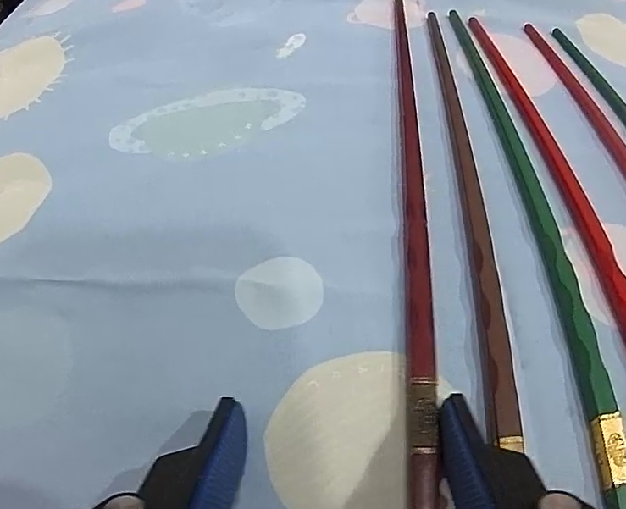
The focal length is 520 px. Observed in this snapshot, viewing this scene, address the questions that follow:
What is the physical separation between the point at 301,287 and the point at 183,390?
0.044 metres

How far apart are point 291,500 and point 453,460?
3.9 centimetres

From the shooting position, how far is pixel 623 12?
9.63 inches

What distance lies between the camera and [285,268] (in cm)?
15.1

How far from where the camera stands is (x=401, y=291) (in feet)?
0.474

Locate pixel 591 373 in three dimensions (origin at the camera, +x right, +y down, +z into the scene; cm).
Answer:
(7.5, 3.2, 12.3)

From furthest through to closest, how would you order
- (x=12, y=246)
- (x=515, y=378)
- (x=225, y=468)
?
(x=12, y=246)
(x=515, y=378)
(x=225, y=468)

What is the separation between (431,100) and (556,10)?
12.2 centimetres

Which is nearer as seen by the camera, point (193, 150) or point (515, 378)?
point (515, 378)

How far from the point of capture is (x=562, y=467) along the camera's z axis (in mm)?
112

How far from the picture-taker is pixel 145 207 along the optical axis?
16.7cm

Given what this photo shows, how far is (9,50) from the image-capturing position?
243 mm

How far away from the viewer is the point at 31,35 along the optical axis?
25.0 cm

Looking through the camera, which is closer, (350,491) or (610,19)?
(350,491)

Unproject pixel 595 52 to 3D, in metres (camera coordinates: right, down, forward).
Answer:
(0.138, -0.101, 0.216)

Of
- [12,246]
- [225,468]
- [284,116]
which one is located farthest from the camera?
[284,116]

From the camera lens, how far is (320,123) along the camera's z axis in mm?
187

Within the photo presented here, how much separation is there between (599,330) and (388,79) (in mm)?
127

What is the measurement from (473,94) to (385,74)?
37mm

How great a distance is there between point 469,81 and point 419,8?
6.5 centimetres

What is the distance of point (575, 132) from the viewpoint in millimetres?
182

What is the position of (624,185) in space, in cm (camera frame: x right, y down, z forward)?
(11.4, -2.6, 16.6)

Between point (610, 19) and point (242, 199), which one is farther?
point (610, 19)
